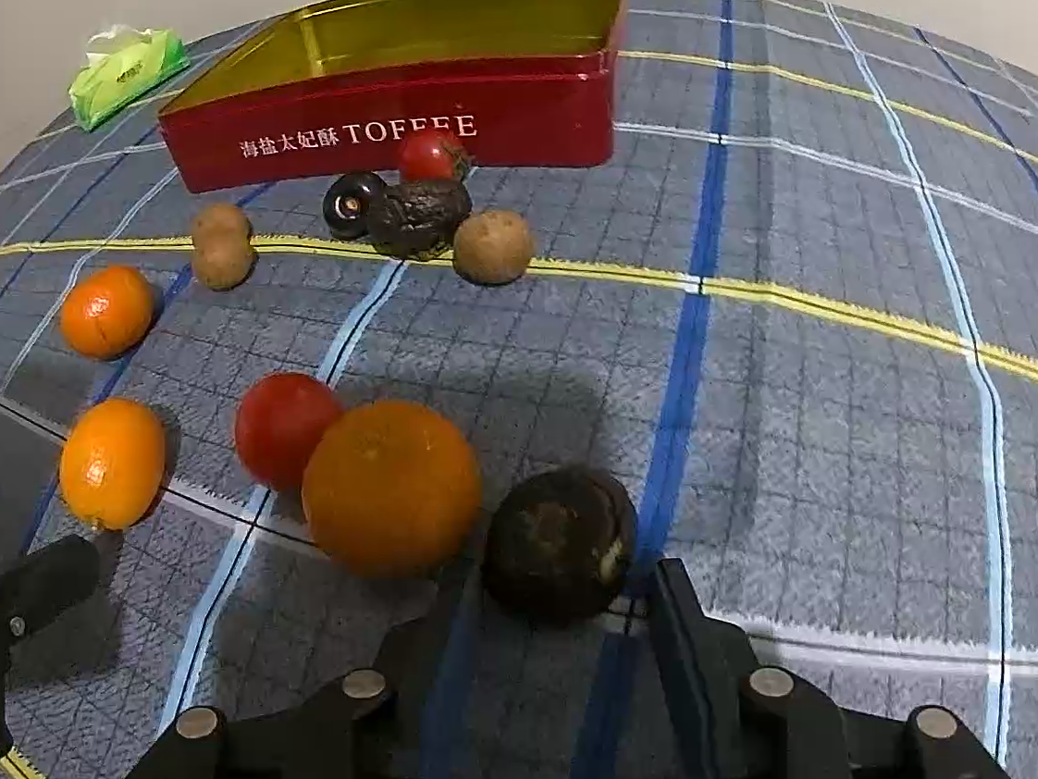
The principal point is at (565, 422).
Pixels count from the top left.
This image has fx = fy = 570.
Question: Give three numbers, x, y, z, in centimeters: the position of the big orange citrus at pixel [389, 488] relative to the camera, with axes x right, y forward, z up.
Answer: (-3.6, 11.4, -1.2)

